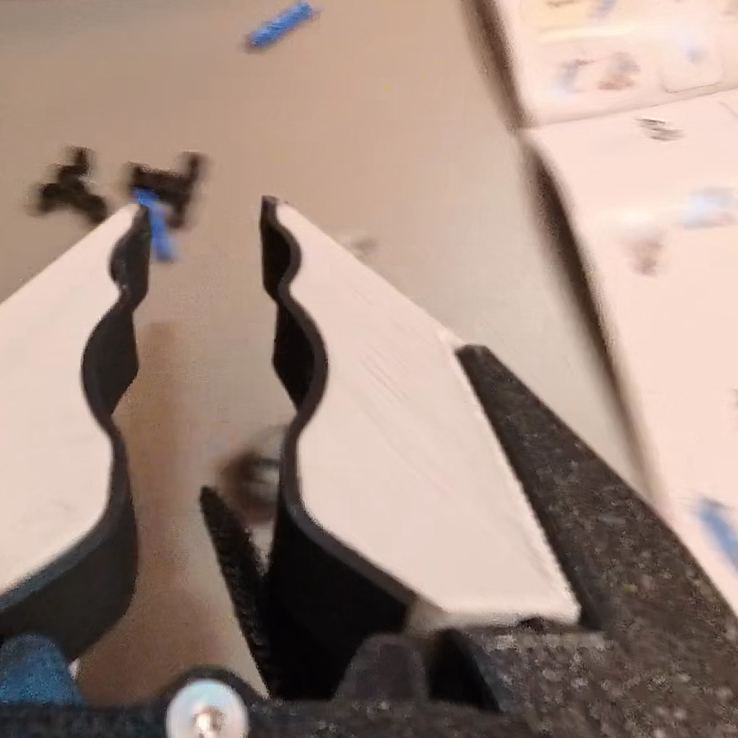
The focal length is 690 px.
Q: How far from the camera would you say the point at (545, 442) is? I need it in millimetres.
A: 88mm
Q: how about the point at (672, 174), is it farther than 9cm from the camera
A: yes
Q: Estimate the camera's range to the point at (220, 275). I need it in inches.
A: 8in
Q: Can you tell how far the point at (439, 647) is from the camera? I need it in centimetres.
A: 7cm
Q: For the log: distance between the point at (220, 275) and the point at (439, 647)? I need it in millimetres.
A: 157mm
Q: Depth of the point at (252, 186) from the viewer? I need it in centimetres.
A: 21cm
